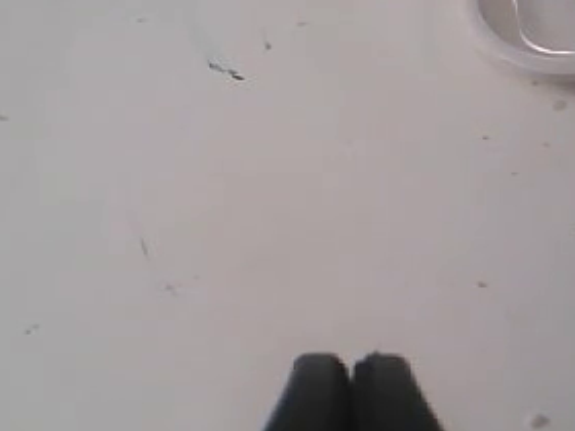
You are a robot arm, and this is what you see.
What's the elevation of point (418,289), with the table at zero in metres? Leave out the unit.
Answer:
0.000
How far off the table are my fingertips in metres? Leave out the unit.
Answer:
0.103
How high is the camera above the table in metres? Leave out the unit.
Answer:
0.213
